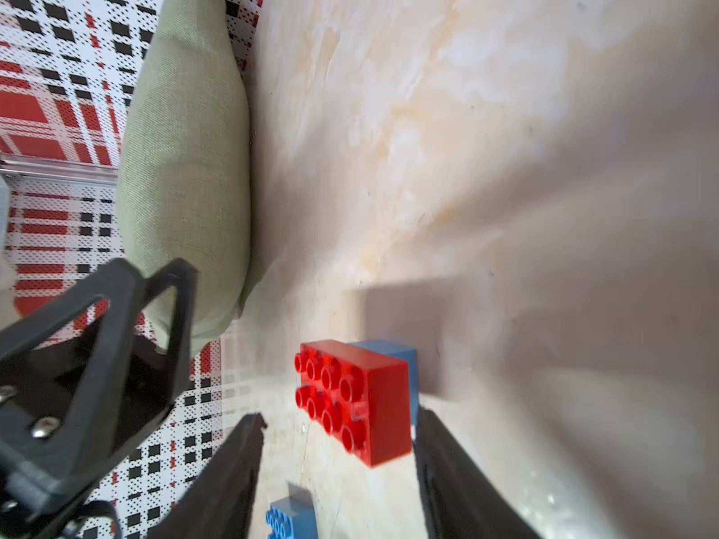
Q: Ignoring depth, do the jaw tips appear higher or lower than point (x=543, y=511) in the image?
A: higher
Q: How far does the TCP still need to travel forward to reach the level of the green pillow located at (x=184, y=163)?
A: 253 mm
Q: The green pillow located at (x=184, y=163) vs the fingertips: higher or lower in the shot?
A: higher
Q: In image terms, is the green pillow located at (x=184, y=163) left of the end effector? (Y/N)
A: Y
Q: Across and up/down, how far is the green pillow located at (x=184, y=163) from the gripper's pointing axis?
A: 155 mm to the left and 37 mm up
